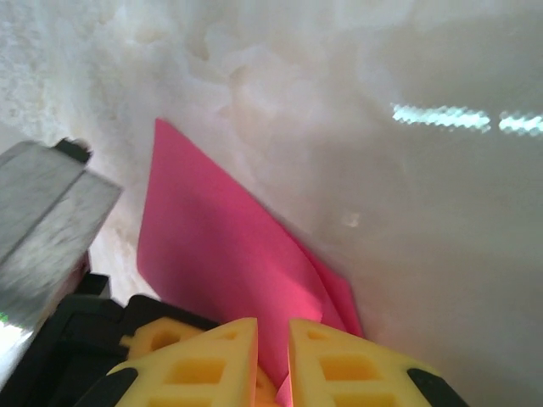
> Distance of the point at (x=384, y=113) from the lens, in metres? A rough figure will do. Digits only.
0.07
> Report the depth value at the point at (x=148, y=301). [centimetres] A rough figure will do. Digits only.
12
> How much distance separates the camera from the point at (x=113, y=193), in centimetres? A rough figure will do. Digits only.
7
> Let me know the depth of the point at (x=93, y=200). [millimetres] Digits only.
69
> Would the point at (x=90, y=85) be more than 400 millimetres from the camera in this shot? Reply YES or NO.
NO.
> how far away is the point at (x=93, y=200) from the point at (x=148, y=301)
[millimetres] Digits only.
67
